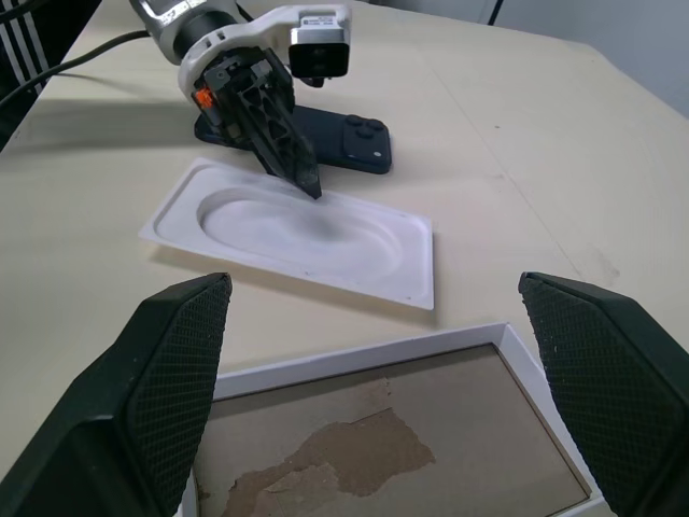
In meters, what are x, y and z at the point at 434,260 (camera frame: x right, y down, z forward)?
(0.065, 0.001, 0.291)

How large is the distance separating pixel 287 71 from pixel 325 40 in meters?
0.032

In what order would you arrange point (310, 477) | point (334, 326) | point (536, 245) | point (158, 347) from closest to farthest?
point (158, 347) < point (310, 477) < point (334, 326) < point (536, 245)

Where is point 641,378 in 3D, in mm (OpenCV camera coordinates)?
(45, 18, 63)

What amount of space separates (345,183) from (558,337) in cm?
26.2

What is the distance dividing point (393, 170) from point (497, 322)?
0.168 m

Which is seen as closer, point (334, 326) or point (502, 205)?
point (334, 326)

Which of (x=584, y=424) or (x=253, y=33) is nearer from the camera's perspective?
(x=584, y=424)

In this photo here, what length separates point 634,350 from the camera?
2.57 inches

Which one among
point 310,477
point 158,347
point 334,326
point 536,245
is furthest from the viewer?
point 536,245

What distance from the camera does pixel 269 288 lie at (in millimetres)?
247

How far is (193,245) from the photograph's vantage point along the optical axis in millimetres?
251

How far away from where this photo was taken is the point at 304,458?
184 millimetres

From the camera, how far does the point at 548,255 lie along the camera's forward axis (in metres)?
0.319

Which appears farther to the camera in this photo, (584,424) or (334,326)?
(334,326)

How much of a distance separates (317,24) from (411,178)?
14.1 centimetres

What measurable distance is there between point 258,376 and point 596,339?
6.21 inches

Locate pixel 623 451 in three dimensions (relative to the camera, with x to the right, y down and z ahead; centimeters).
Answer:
(4.5, 3.1, 6.7)

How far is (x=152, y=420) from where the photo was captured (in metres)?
0.062

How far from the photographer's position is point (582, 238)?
34.4cm

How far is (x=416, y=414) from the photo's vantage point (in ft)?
0.683

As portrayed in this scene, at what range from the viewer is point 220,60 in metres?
0.268

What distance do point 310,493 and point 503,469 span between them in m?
0.091
